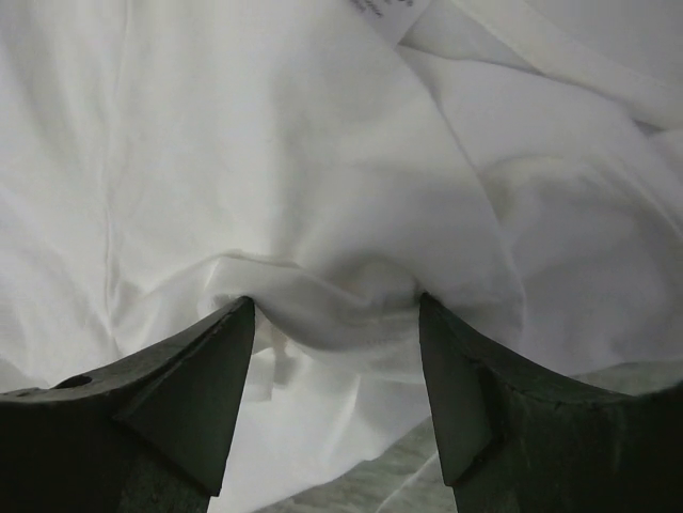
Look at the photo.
Would you say the small sewn label at (392, 18) is to the right of my fingertips? Return a boolean.
true
Answer right or left: which side of the gripper is the white cloth at (203, 154) on in the image?
left
With the small sewn label at (392, 18) as the fixed target, is the white cloth at (203, 154) moved down or up in the image?
up
Advancing 5.7 cm: do the gripper fingertips pass the small sewn label at (392, 18)? Return a boolean.
true
